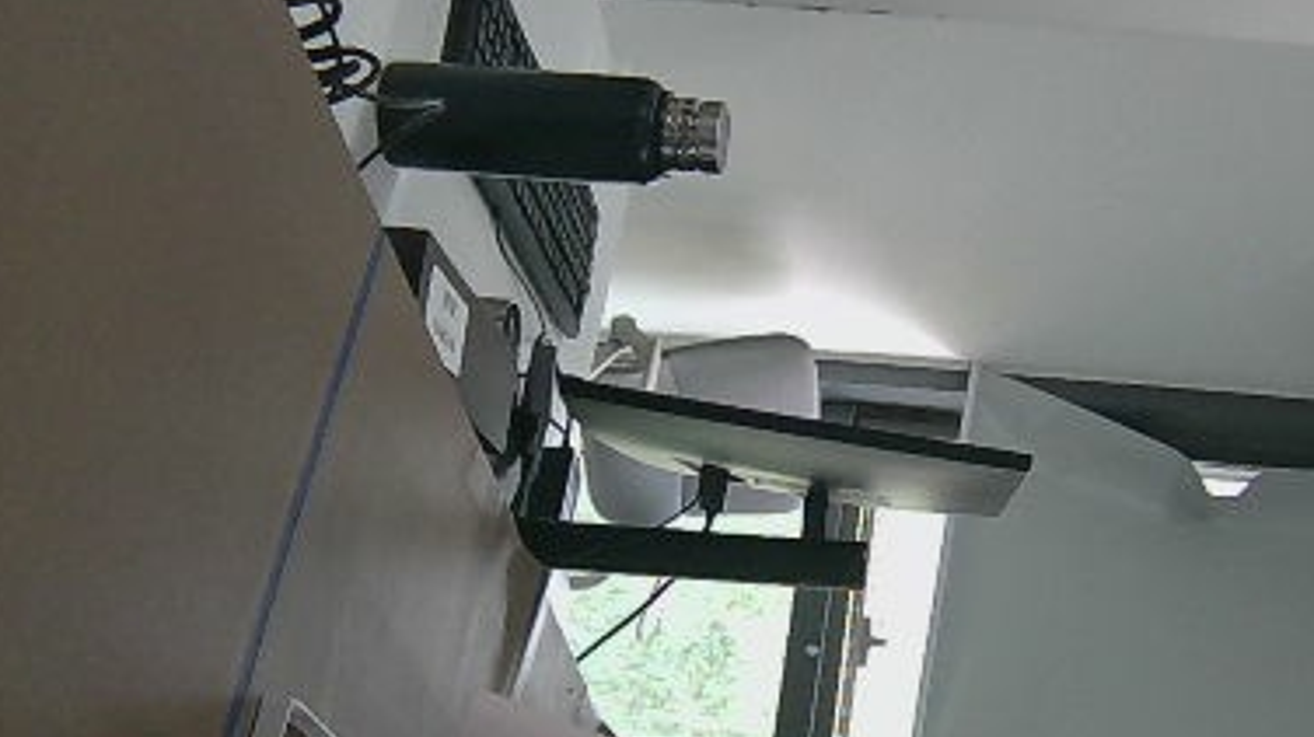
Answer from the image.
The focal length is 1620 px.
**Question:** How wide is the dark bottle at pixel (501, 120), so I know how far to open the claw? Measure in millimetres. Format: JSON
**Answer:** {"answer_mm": 67}

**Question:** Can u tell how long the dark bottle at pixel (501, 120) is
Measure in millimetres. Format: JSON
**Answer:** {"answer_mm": 227}

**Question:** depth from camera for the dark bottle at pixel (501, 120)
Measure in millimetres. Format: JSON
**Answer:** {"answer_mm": 1061}

